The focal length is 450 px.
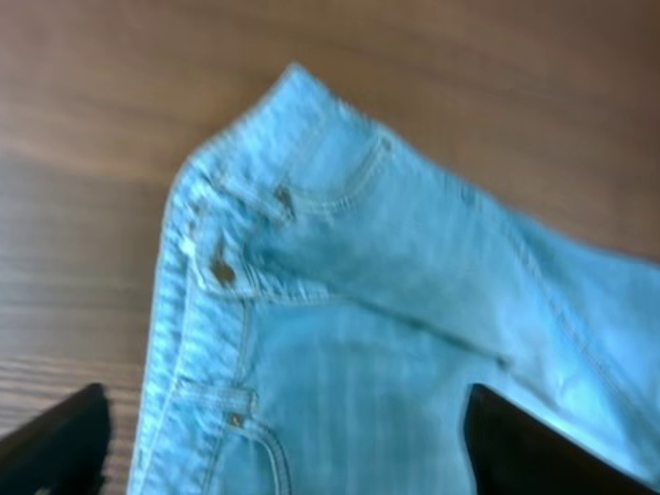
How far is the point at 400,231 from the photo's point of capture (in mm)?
357

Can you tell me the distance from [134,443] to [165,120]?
0.215 metres

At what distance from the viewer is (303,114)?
0.341m

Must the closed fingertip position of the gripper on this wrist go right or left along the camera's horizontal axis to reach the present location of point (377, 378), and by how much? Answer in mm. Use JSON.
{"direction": "right", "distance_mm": 43}

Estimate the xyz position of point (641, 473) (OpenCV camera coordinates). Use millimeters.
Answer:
(276, 201, 418)

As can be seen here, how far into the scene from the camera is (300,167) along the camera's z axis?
12.92 inches

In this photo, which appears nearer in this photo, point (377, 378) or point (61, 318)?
point (61, 318)

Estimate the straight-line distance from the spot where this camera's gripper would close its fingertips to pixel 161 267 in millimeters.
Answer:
205

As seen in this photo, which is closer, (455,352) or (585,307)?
(455,352)

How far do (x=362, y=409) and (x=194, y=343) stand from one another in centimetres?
12.6

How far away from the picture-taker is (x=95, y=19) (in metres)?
0.301

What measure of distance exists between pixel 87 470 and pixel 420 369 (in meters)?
0.294

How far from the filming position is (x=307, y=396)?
0.297m

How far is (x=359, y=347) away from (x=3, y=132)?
27.7cm

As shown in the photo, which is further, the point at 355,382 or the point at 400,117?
the point at 400,117

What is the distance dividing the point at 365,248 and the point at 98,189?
0.190m

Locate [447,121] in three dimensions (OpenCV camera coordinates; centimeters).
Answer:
(10.5, -11.3, 41.0)

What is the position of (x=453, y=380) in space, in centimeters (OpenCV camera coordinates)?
(9.5, 10.4, 35.7)

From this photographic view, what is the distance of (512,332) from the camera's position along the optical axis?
39.1 cm

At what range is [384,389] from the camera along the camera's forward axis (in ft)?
1.072

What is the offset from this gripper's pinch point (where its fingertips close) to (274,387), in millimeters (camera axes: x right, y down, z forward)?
(-27, 57, 193)

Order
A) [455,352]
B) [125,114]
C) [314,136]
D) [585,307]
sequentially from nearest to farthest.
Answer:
[125,114], [314,136], [455,352], [585,307]

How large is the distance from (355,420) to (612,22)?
0.538 metres

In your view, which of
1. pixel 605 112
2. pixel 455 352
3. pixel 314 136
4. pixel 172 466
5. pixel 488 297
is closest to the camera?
pixel 172 466

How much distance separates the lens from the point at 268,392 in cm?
28.5

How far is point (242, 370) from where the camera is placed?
279 mm

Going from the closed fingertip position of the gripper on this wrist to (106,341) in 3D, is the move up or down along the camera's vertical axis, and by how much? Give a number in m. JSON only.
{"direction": "down", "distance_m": 0.025}
